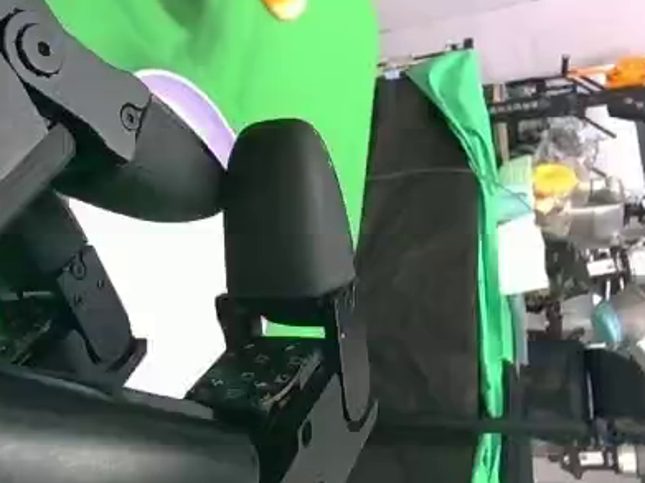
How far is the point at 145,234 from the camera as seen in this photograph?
347 millimetres

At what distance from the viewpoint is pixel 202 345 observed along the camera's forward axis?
0.382 metres

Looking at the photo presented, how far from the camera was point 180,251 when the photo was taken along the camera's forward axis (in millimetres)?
376

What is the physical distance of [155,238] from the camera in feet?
1.166
